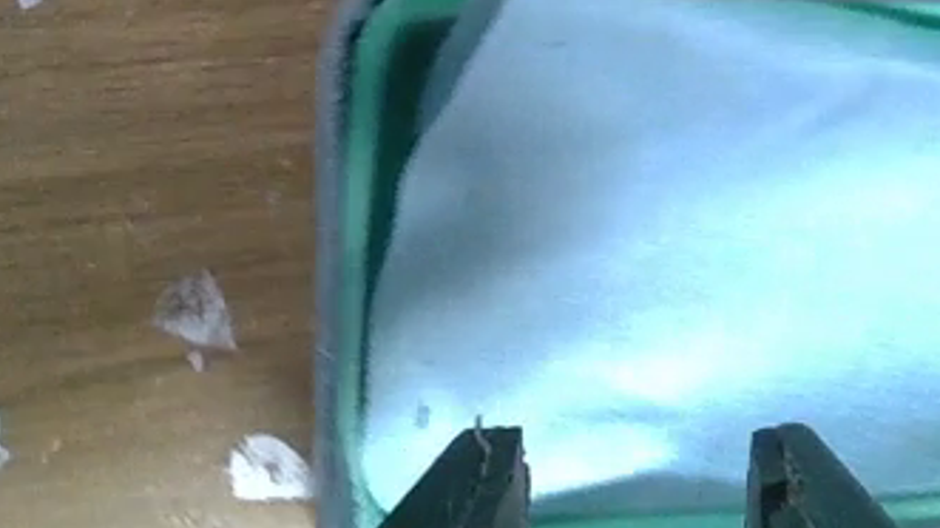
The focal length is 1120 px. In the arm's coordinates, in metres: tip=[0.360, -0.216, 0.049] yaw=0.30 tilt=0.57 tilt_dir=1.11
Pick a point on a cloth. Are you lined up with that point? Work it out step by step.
Cloth: at (700, 217)
Going straight down, the gripper lands at: (528, 400)
Error right in the image ≈ 0.020 m
Error up in the image ≈ 0.019 m
Image right, in the arm's axes = (cos(yaw), sin(yaw)) = (cos(0.30), sin(0.30)) = (0.955, 0.296)
Image up, in the arm's axes = (-sin(yaw), cos(yaw)) = (-0.296, 0.955)
Move = error right · image right + error up · image up = 0.020 · (0.955, 0.296) + 0.019 · (-0.296, 0.955) = (0.013, 0.024) m
New position = tip + move = (0.360, -0.216) + (0.013, 0.024) = (0.373, -0.192) m
Distance to move = √(0.013² + 0.024²) = 0.027 m
Lined up (within 0.02 m)? 0.027 ≥ 0.02, so no
